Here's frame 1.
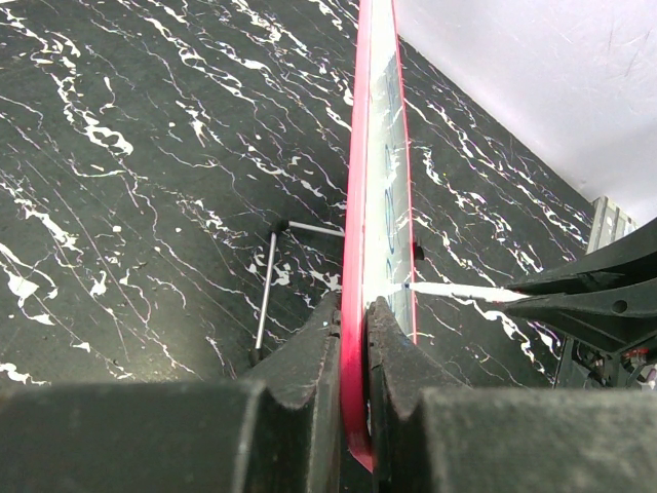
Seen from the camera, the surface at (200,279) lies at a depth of 0.390 m.
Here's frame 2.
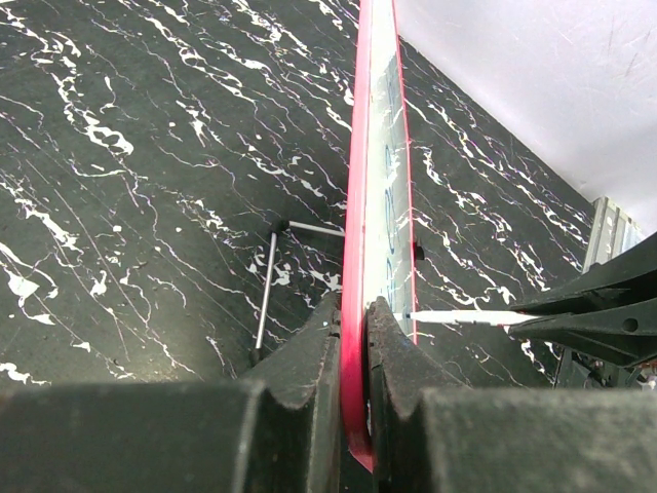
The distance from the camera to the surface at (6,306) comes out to 0.322 m.
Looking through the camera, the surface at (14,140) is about 0.387 m away.
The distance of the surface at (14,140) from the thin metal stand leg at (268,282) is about 0.241 m.
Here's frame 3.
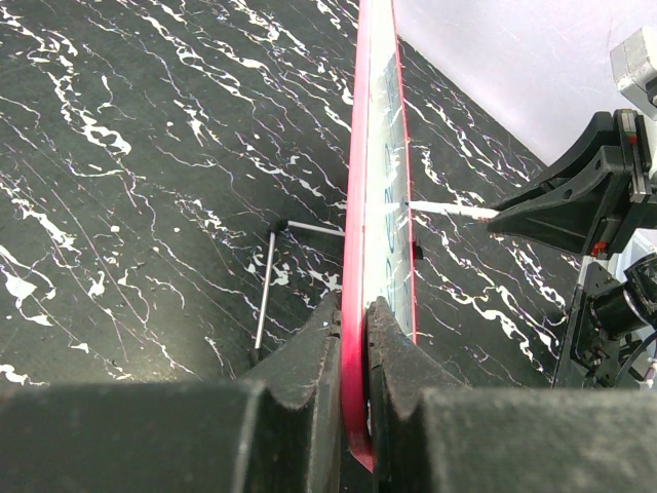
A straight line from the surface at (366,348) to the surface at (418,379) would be 0.039 m long.
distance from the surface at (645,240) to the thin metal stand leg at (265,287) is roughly 0.617 m
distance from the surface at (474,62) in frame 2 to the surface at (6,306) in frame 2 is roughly 0.735 m
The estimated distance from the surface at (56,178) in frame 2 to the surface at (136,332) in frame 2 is 0.150 m.
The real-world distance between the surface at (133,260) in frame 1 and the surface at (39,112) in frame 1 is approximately 0.164 m.
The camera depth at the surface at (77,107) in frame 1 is 0.427 m.
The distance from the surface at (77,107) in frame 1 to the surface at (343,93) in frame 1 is 0.320 m.
